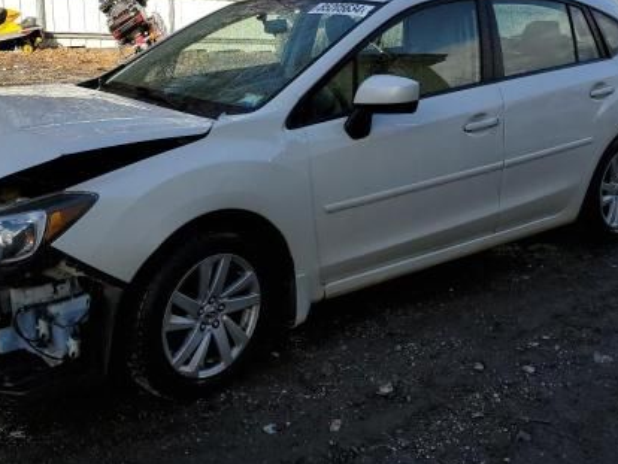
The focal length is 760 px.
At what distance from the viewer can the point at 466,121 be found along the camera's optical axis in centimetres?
383

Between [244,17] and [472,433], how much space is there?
252 centimetres

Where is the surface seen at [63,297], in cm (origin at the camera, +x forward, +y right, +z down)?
(267, -88, 24)

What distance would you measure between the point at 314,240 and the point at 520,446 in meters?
1.16

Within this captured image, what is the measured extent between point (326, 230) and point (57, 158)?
4.05 ft

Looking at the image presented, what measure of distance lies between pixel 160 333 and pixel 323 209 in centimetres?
91

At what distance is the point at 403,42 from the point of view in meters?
3.72

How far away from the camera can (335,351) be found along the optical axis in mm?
3598

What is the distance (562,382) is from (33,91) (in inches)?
111

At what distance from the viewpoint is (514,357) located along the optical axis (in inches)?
142

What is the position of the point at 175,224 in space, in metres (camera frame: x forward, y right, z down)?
(2.82, -0.50, -0.03)

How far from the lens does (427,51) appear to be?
3828mm

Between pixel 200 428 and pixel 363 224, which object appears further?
pixel 363 224

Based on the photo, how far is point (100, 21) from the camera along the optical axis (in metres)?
15.4

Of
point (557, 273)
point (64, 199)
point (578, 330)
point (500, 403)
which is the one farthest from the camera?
point (557, 273)

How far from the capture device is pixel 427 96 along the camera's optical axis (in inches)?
147

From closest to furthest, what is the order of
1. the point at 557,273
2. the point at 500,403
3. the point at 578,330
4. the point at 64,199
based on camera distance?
the point at 64,199
the point at 500,403
the point at 578,330
the point at 557,273

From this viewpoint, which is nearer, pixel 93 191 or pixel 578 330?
pixel 93 191

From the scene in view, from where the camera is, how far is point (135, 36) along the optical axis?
12.7 meters

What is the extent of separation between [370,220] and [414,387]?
77 cm

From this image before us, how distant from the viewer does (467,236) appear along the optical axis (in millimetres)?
4047

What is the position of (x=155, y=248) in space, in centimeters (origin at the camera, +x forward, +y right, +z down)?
(278, -57, 6)

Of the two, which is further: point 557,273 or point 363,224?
point 557,273
